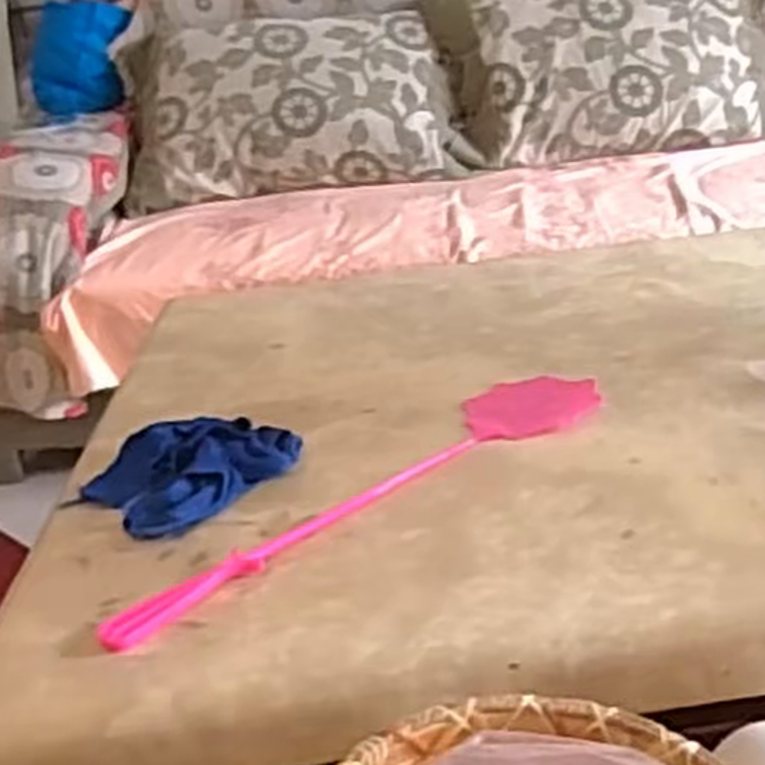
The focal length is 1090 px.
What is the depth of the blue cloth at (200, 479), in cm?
93.5
